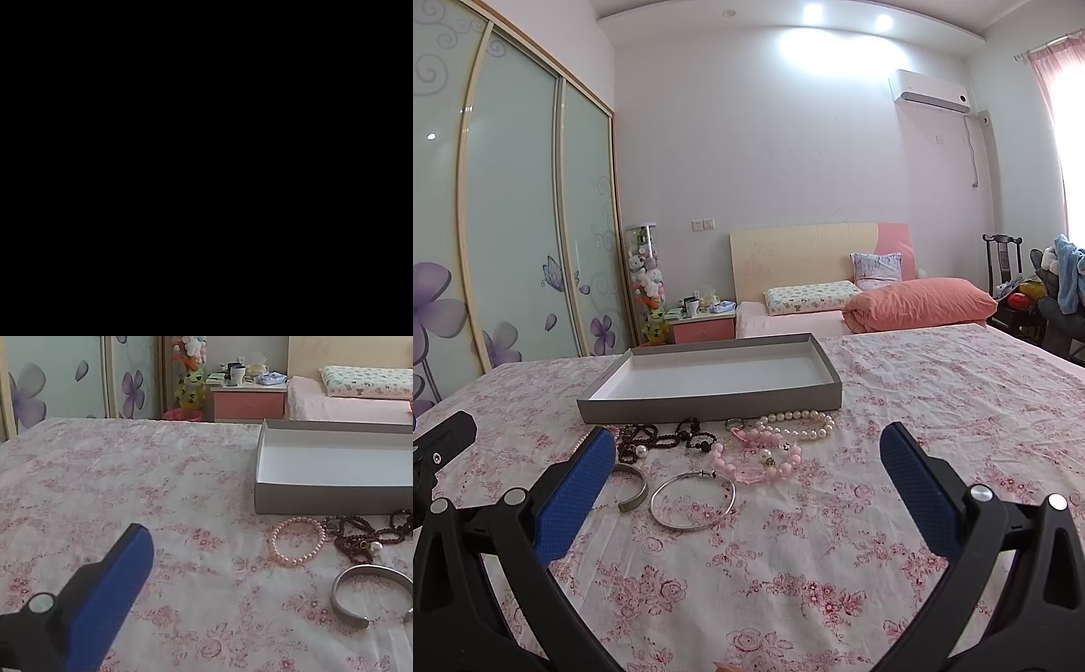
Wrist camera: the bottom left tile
How far is the tray near (x=362, y=499) away from the point at (x=196, y=397)? Tell me briefly. -> 2036 millimeters or so.
Camera distance of the point at (x=129, y=508)? Answer in a sentence. -> I'd estimate 376 millimeters.
What's nearer the camera in this picture, the point at (x=130, y=620) or the tray near (x=362, y=499)? Answer in a sentence. -> The point at (x=130, y=620) is closer to the camera.
Say the depth of the point at (x=312, y=659). Answer in a sentence. -> Its depth is about 204 millimeters.
For this image, determine the depth of the point at (x=196, y=397). Tell me briefly. -> Roughly 2233 millimeters.
I'm wondering how far the point at (x=129, y=508) is from the point at (x=113, y=405). Tell me briefly. -> roughly 1457 millimeters
